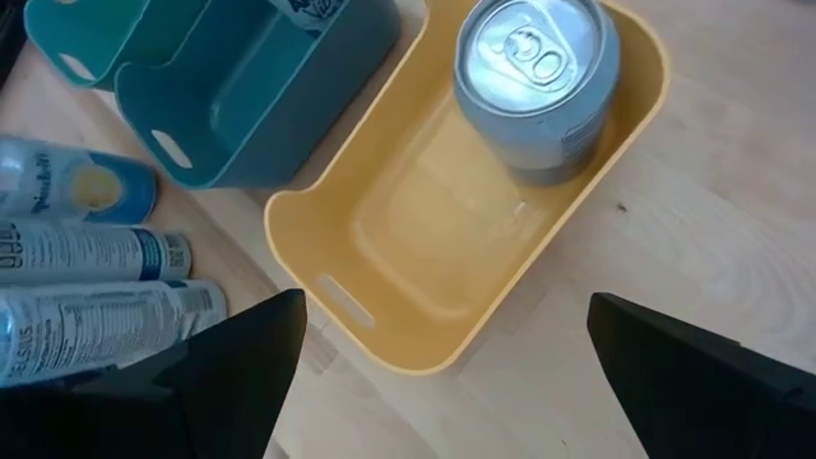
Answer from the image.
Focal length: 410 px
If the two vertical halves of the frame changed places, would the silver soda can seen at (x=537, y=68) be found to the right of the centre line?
no
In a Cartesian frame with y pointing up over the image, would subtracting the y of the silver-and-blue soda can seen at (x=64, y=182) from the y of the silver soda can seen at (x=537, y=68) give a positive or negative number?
positive
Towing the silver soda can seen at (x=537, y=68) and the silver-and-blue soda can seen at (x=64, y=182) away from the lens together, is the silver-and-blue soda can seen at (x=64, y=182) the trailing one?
no
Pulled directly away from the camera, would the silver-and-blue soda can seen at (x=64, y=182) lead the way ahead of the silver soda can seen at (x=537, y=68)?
yes
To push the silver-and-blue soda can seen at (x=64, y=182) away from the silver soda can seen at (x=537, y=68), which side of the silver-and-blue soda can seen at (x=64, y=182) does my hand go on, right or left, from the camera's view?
right
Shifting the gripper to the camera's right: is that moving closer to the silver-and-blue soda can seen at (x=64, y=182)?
no
